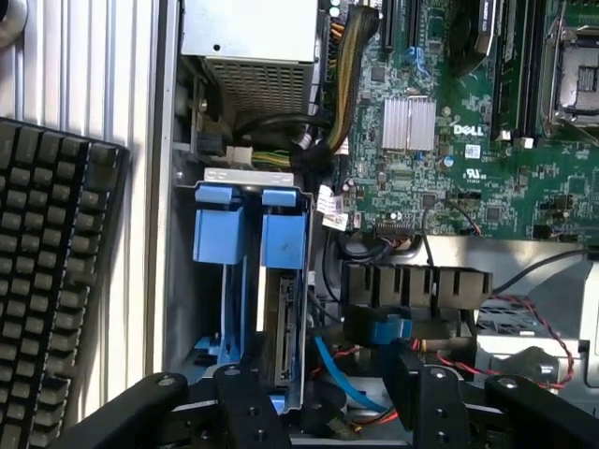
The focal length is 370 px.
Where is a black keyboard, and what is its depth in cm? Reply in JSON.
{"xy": [61, 180], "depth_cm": 30.7}
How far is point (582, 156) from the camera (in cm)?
32.4
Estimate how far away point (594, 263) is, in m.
0.246
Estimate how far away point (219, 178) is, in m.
0.183
